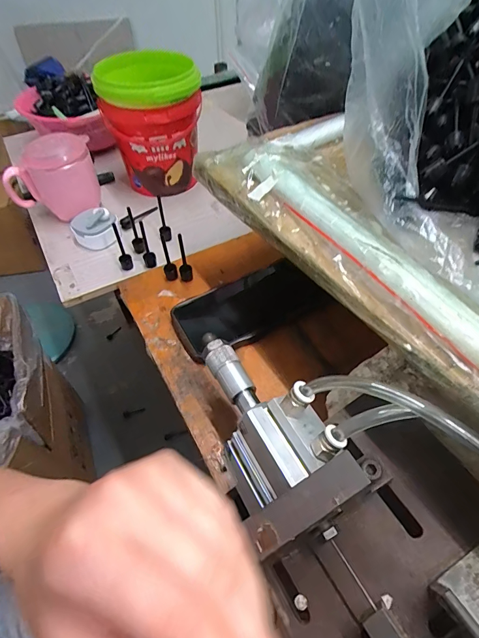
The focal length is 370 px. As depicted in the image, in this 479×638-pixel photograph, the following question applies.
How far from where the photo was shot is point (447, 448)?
10.06 inches

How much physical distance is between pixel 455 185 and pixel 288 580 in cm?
29.0

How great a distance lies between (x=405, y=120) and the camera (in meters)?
0.243

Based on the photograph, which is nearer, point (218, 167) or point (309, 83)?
point (218, 167)

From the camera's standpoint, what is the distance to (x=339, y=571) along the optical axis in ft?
0.750

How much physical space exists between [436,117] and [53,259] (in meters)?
0.442

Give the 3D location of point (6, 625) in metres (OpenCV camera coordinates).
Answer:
(-0.208, 0.274, 0.331)

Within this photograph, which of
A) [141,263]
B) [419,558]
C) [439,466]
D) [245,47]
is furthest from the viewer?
[245,47]

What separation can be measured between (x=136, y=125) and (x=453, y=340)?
436mm

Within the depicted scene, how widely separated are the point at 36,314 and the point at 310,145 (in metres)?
1.261

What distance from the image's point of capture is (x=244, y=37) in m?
0.634

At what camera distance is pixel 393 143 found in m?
0.253

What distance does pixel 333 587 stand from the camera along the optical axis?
0.743 feet

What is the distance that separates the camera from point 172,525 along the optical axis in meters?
0.135

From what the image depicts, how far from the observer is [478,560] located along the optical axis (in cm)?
20.7

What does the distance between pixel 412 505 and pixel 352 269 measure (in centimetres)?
15.5

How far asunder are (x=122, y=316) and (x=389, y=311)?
1.211 m

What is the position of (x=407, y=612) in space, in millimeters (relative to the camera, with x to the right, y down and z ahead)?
(95, 166, 209)

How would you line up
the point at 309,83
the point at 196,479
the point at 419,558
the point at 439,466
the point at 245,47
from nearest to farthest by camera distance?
1. the point at 196,479
2. the point at 419,558
3. the point at 439,466
4. the point at 309,83
5. the point at 245,47

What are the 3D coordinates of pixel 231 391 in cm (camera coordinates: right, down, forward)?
(-0.5, 5.2, 26.7)

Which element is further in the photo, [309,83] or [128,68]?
[128,68]

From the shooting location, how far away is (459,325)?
0.194m

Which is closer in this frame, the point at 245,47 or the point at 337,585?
the point at 337,585
